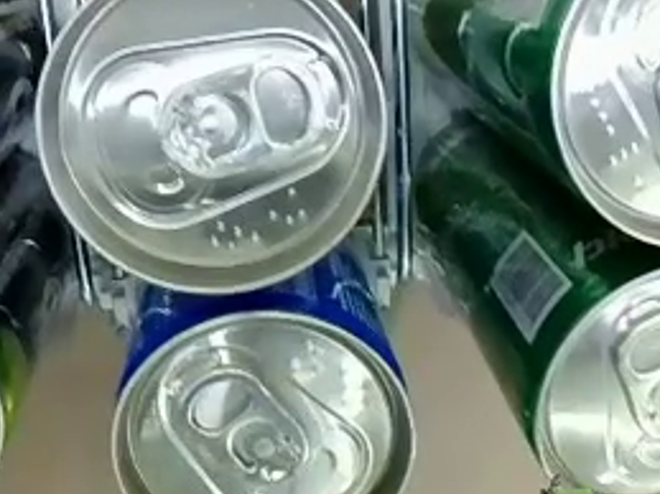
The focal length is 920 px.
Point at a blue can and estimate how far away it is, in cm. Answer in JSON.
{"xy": [261, 423], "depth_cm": 15.0}
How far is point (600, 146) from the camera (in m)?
0.13
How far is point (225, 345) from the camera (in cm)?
14.6
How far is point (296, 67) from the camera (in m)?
0.13
